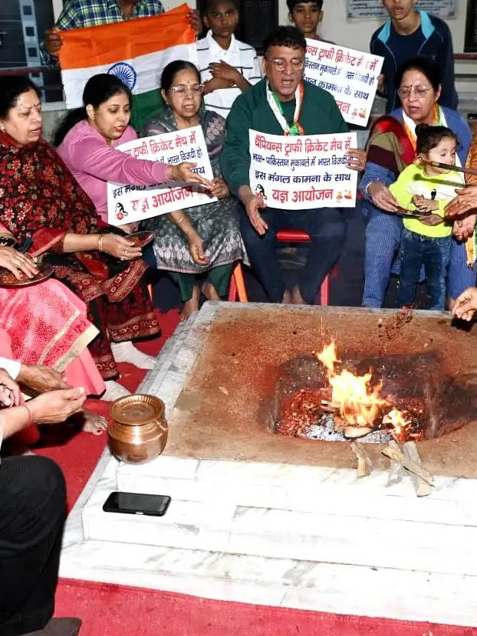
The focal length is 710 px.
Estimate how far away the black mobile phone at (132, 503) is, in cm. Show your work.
Edge pixels: (105, 501), (169, 506)
Physical span parallel to the image plane: about 26.4 cm
Span in the image = sqrt((169 - 105)^2 + (506 - 501)^2) = 64 px
Depth = focal length * physical span / span in the image = 710 * 26.4 / 64 = 292.9 cm
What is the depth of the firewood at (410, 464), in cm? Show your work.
Edge pixels: (385, 447), (433, 482)
Physical span parallel to the image plane: about 23.9 cm
Span in the image = sqrt((433 - 385)^2 + (482 - 447)^2) = 59 px
Depth = focal length * physical span / span in the image = 710 * 23.9 / 59 = 287.6 cm
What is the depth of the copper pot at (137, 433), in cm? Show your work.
Edge pixels: (137, 393), (137, 463)
Physical span parallel to the image plane: about 29.0 cm
Span in the image = 463 - 393 = 70 px
Depth = focal length * physical span / span in the image = 710 * 29.0 / 70 = 294.1 cm
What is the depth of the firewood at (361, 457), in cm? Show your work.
Edge pixels: (356, 441), (364, 477)
Physical span parallel to the image plane: about 15.2 cm
Span in the image = sqrt((364 - 356)^2 + (477 - 441)^2) = 37 px
Depth = focal length * physical span / span in the image = 710 * 15.2 / 37 = 291.7 cm
